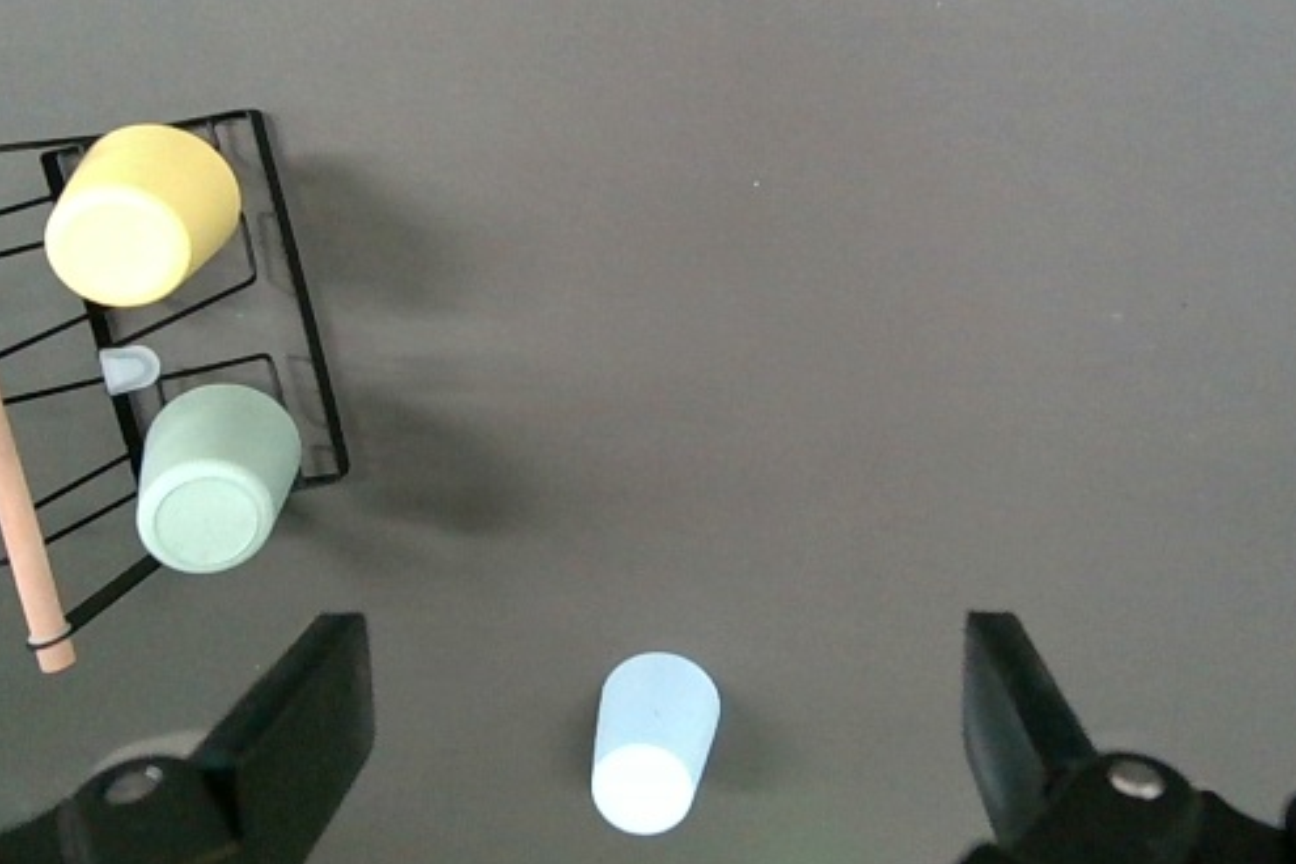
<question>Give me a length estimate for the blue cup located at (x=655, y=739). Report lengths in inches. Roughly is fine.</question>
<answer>About 4 inches</answer>
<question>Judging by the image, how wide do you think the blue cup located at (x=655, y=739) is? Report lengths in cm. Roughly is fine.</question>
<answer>About 7 centimetres</answer>
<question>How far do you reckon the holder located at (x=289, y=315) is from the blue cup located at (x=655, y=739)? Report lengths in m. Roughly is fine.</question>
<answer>About 0.33 metres</answer>
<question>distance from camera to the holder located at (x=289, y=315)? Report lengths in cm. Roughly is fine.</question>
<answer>About 60 centimetres</answer>
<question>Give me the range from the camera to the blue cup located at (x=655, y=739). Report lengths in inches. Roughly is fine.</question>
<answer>About 22 inches</answer>
